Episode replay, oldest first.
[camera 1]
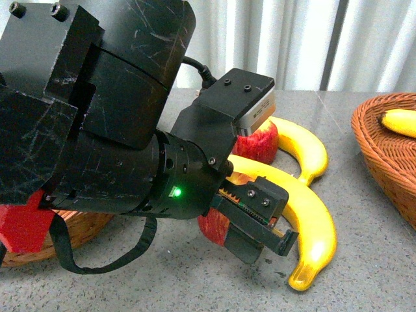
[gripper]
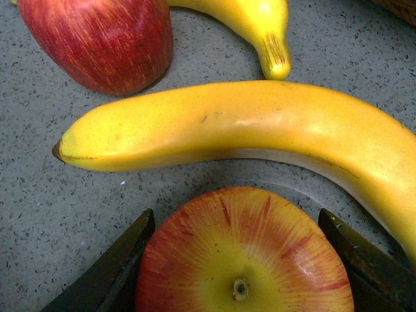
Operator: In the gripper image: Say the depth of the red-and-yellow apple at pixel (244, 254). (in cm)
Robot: 7 cm
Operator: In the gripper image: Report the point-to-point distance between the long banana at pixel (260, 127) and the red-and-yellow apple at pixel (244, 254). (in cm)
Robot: 6 cm
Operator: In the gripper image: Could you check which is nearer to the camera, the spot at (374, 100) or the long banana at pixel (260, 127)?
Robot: the long banana at pixel (260, 127)
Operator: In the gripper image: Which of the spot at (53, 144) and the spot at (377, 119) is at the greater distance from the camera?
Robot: the spot at (53, 144)
